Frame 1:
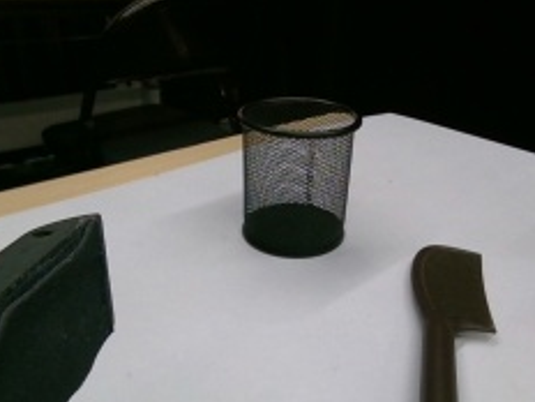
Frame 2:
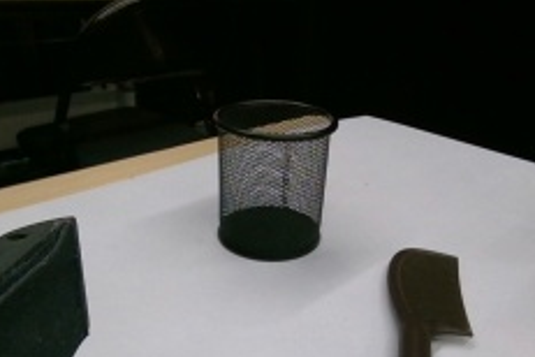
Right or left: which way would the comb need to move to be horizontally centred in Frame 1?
left
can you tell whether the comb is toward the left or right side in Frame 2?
right
